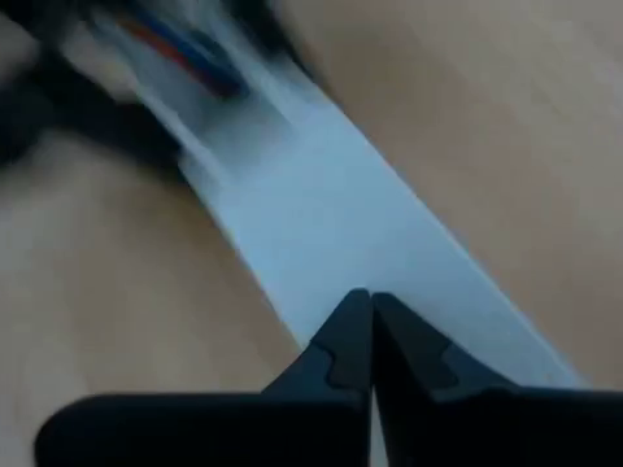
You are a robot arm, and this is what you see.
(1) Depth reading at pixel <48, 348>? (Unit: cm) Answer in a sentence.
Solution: Pixel <48, 348> sits about 18.4 centimetres away.
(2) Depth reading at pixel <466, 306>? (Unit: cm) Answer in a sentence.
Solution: Pixel <466, 306> sits about 10.8 centimetres away.
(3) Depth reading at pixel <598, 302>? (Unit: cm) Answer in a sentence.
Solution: Pixel <598, 302> sits about 12.1 centimetres away.
